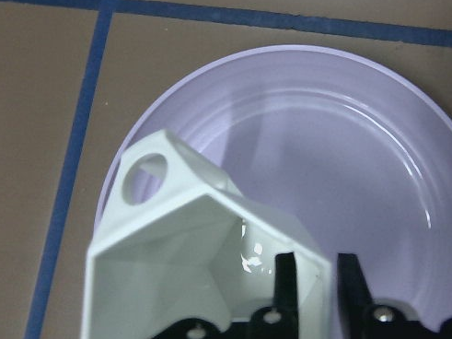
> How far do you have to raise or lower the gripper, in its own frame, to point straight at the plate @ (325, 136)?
Up 0.043m
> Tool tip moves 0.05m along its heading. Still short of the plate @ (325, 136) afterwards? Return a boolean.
True
